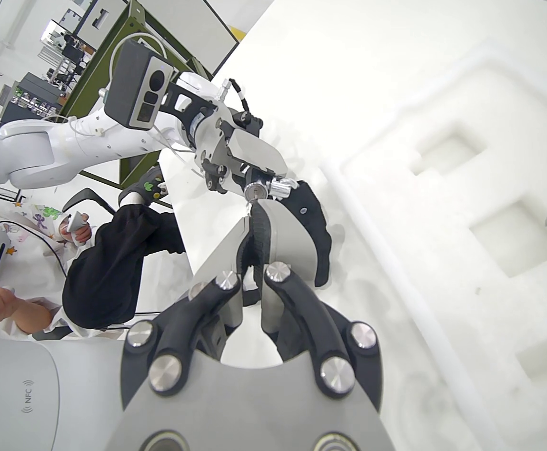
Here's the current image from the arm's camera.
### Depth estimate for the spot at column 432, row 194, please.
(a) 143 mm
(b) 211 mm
(b) 211 mm

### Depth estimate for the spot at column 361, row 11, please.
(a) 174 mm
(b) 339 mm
(b) 339 mm

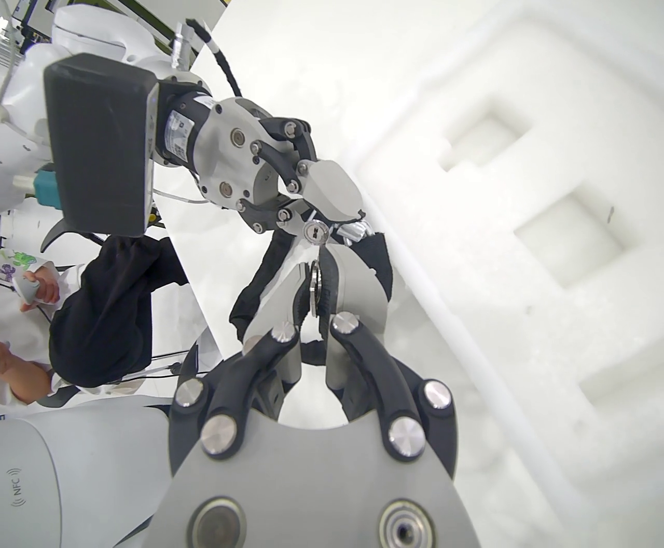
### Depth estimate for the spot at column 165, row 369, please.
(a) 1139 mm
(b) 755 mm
(a) 1139 mm

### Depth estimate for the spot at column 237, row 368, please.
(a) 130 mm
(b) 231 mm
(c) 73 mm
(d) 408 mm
(c) 73 mm

